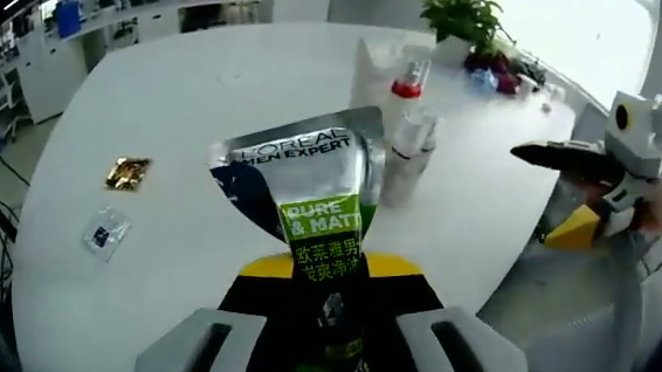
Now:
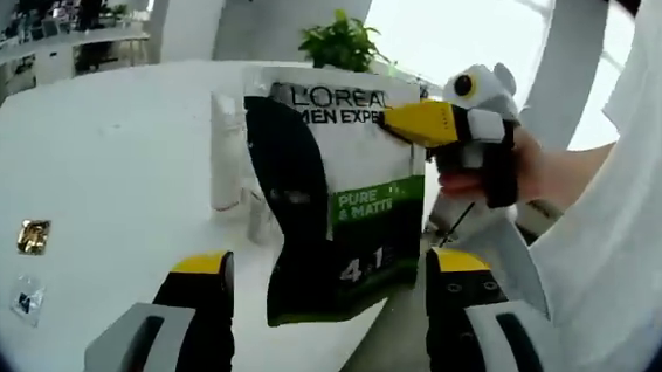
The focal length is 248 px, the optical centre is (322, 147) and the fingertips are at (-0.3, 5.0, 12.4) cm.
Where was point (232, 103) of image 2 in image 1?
[385, 50]
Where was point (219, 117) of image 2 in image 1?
[365, 63]
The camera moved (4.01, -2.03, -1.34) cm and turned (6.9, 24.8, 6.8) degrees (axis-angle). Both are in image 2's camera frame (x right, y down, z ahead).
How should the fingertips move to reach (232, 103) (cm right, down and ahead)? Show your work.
In image 1: (385, 50)
Lens distortion: too large to triangulate
Estimated depth: about 23.9 cm
Right of the camera: about -9.2 cm
Down from the camera: about -4.5 cm
Offset = (right, down, depth) - fingertips = (-9.2, -4.5, 23.9) - (-0.3, 5.0, 12.4) = (-8.9, -9.5, 11.5) cm
Between the fingers? no
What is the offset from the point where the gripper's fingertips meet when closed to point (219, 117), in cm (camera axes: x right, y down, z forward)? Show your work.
In image 1: (365, 63)
Lens distortion: too large to triangulate
Estimated depth: about 23.5 cm
Right of the camera: about -10.5 cm
Down from the camera: about -3.1 cm
Offset = (right, down, depth) - fingertips = (-10.5, -3.1, 23.5) - (-0.3, 5.0, 12.4) = (-10.2, -8.1, 11.1) cm
Between the fingers? no
